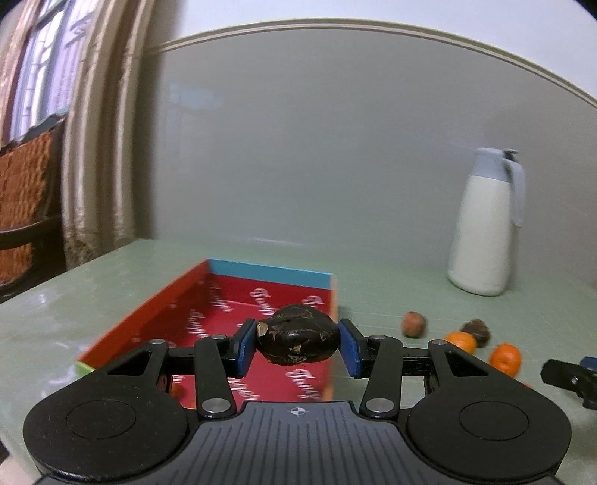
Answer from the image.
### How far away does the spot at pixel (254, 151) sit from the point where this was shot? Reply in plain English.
Approximately 22.5in.

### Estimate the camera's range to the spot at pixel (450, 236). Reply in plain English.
Roughly 21.0in.

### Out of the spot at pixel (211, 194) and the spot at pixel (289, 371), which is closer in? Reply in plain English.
It's the spot at pixel (289, 371).

